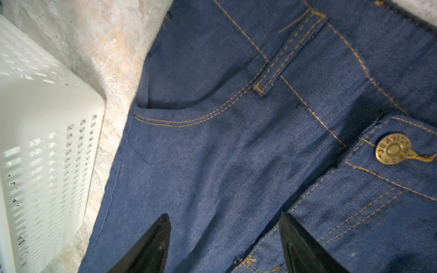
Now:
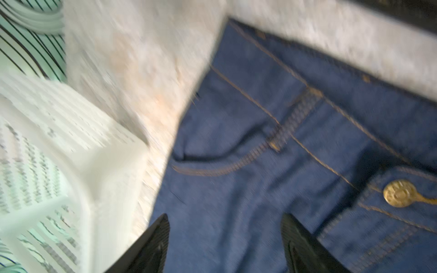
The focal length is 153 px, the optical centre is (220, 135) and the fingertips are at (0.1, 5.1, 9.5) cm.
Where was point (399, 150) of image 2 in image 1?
[398, 100]
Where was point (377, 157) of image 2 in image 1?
[373, 106]
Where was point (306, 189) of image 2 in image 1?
[288, 146]
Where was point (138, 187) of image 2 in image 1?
[94, 151]
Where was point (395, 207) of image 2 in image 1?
[385, 164]
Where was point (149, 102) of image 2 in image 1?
[106, 41]
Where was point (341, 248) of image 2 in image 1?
[317, 216]
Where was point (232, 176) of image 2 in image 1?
[204, 128]
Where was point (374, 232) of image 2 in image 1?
[356, 196]
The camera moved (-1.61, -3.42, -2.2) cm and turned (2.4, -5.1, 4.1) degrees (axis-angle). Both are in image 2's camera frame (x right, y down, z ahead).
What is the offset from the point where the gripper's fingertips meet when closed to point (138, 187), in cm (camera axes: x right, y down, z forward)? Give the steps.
In image 1: (94, 151)
Lens distortion: small, but non-square pixels can throw off triangulation
Depth by eye: about 24.1 cm
Right of the camera: about -12.9 cm
Down from the camera: about 7.6 cm
From the fingertips = (right, down, depth) - fingertips = (-12.9, 7.6, 24.1) - (0.1, 5.1, 9.5) = (-13.0, 2.5, 14.6) cm
Would the fingertips close on that exact spot? no
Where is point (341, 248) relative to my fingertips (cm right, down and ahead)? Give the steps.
In image 1: (317, 216)
Lens distortion: small, but non-square pixels can throw off triangulation
Depth by eye: about 15.0 cm
Right of the camera: about 11.9 cm
Down from the camera: about 10.3 cm
From the fingertips = (right, down, depth) - fingertips = (11.9, 10.3, 15.0) - (0.1, 5.1, 9.5) = (11.8, 5.2, 5.5) cm
Would the fingertips close on that exact spot? no
